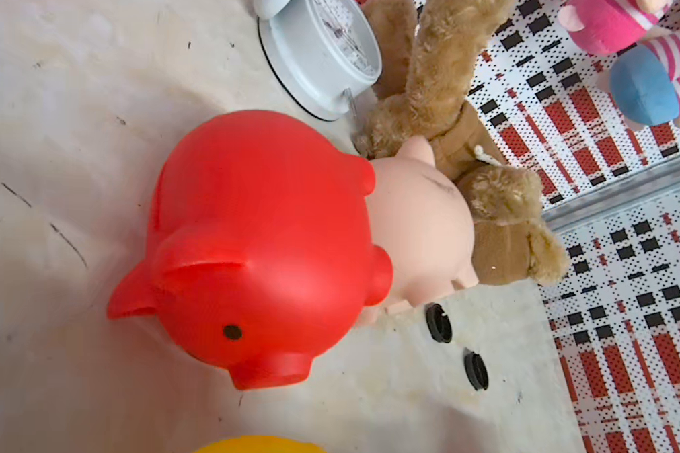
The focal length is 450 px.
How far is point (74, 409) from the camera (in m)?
0.18
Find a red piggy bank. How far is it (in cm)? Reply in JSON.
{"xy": [259, 275], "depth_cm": 16.7}
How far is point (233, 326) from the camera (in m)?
0.17
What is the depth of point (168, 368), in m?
0.22
